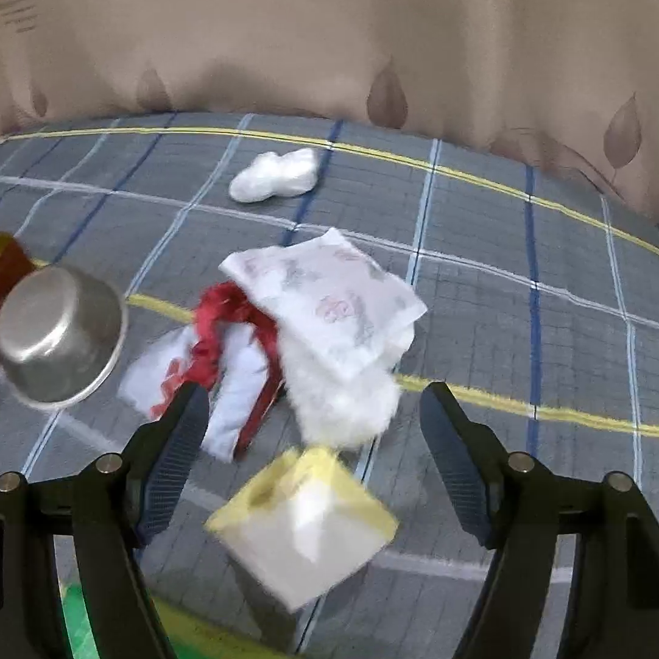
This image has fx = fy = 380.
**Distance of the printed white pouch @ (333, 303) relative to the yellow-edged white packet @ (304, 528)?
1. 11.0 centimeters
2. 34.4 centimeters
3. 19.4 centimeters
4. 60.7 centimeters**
1

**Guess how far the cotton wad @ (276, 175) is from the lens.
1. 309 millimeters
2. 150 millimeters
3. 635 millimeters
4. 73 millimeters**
1

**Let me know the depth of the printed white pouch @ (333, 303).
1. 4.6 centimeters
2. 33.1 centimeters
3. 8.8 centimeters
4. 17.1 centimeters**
4

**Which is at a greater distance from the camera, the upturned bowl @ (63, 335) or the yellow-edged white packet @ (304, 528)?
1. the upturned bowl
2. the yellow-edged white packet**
1

